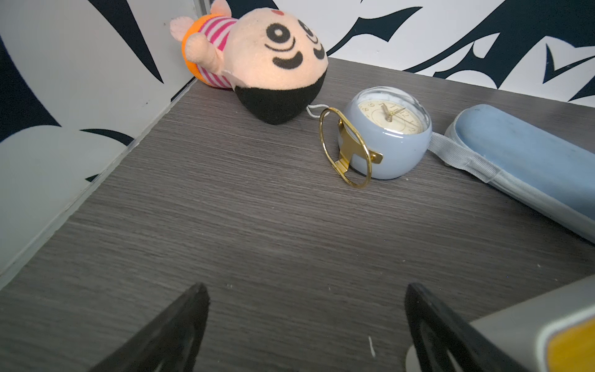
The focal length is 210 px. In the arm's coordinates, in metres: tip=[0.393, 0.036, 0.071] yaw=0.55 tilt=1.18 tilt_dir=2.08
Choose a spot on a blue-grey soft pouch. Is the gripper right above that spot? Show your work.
Blue-grey soft pouch: pixel (534, 166)
Spot straight below the gripper: (295, 319)
Offset right in the image ≈ 0.214 m
Offset up in the image ≈ 0.107 m
Image right, in the arm's axes = (cos(yaw), sin(yaw)) = (cos(0.55), sin(0.55)) = (0.853, 0.523)
Image up, in the arm's axes = (-sin(yaw), cos(yaw)) = (-0.523, 0.853)
Move = offset right × image right + offset up × image up = 0.214 × (0.853, 0.523) + 0.107 × (-0.523, 0.853) = (0.127, 0.203) m
Target = tip + move = (0.393, 0.036) + (0.127, 0.203) = (0.520, 0.239) m
Length of the move = √(0.127² + 0.203²) = 0.239 m
Lined up (within 0.02 m)? 0.239 ≥ 0.02, so no
